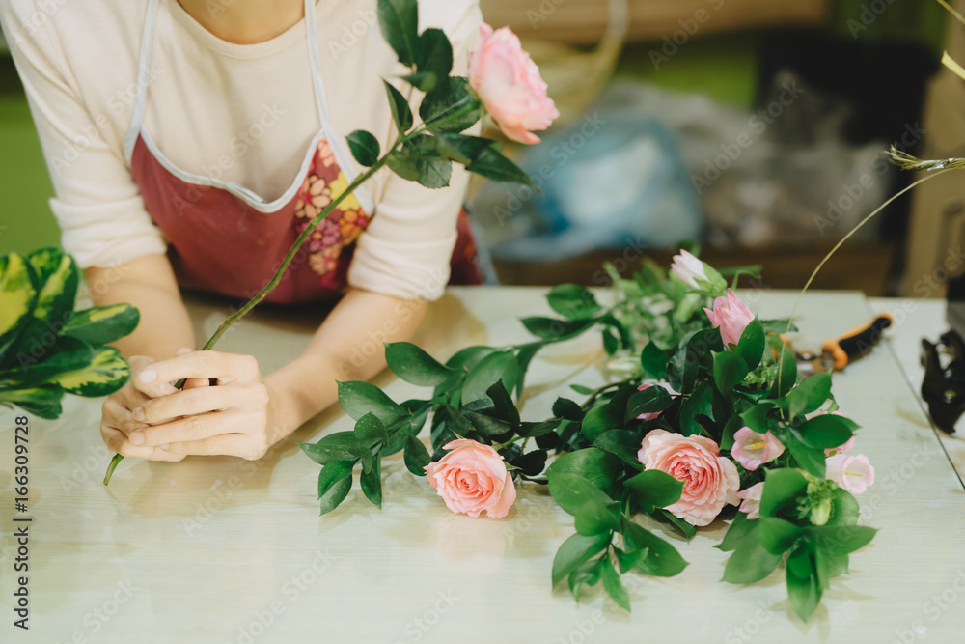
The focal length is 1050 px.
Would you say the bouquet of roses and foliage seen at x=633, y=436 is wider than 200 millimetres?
yes
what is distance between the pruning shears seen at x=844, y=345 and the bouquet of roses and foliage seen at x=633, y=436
450 millimetres
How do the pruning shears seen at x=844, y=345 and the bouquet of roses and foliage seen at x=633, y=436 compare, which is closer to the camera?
the bouquet of roses and foliage
